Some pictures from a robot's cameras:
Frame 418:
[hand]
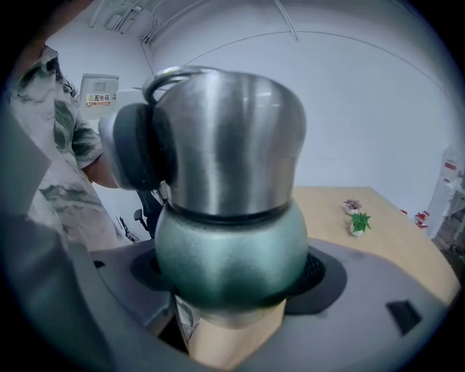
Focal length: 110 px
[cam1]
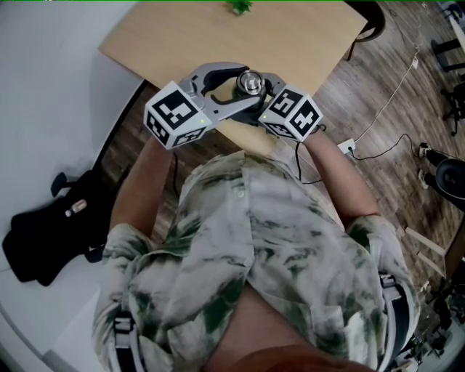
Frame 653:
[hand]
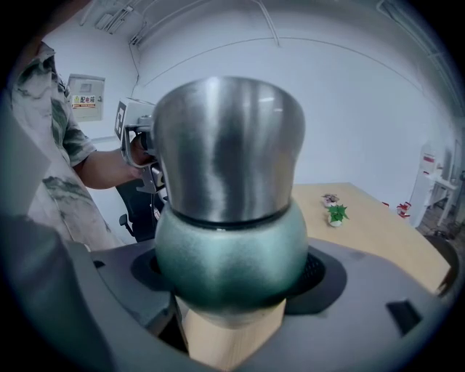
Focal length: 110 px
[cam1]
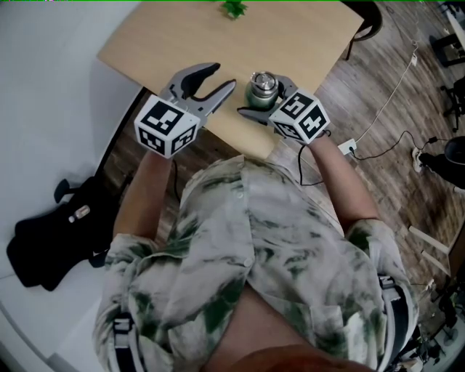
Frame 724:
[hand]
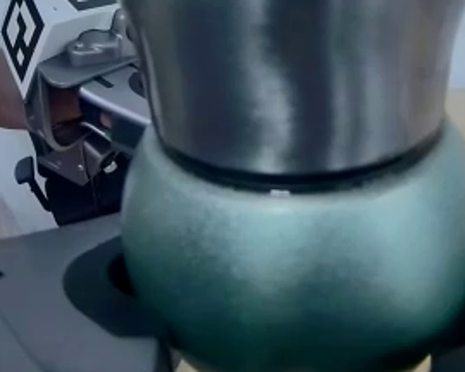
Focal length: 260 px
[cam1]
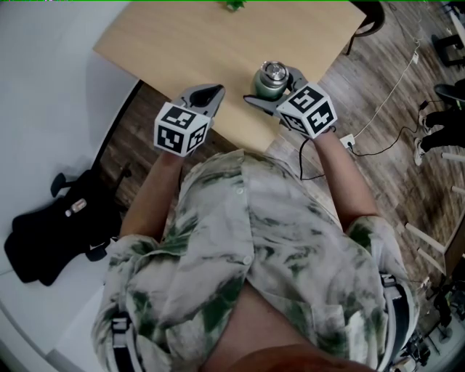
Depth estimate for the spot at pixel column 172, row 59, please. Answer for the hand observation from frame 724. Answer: approx. 6.2 cm
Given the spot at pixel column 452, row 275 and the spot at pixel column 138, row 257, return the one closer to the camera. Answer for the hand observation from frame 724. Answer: the spot at pixel column 452, row 275
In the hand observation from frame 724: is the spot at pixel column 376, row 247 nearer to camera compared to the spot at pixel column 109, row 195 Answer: yep
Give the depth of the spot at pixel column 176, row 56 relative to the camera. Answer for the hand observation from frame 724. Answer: approx. 6.0 cm
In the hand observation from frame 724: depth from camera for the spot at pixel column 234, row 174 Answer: approx. 6.7 cm
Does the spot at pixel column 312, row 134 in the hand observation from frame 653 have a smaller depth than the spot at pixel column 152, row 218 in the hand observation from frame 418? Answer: yep
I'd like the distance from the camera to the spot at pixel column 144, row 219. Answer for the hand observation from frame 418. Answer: approx. 114.7 cm
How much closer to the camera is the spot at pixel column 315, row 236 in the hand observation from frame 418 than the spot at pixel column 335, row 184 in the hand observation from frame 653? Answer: 38.6 cm
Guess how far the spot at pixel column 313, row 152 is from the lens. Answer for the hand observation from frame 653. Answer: approx. 77.2 cm
